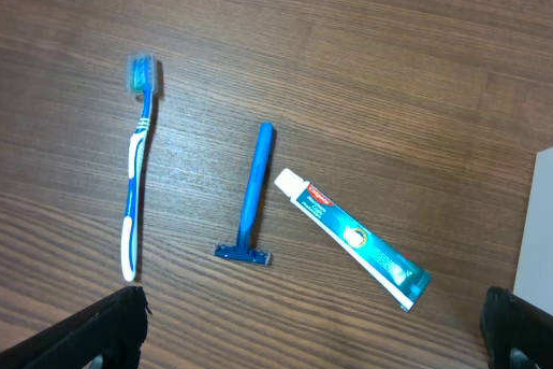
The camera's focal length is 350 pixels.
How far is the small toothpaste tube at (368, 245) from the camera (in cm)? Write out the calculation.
Actual size ≈ 14.2 cm
Opposite edges: (288, 169), (419, 294)
Apparent size = √((419 − 288)² + (294 − 169)²) = 181 px
Depth = focal length × actual size ÷ apparent size = 350 × 14.2 ÷ 181 = 27.5 cm
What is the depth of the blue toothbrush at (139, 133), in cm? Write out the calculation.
Actual size ≈ 17.7 cm
Opposite edges: (136, 267), (142, 53)
Apparent size = √((142 − 136)² + (267 − 53)²) = 214 px
Depth = focal length × actual size ÷ apparent size = 350 × 17.7 ÷ 214 = 28.9 cm
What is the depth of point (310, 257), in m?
0.279
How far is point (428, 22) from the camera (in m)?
0.319
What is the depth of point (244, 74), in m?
0.305
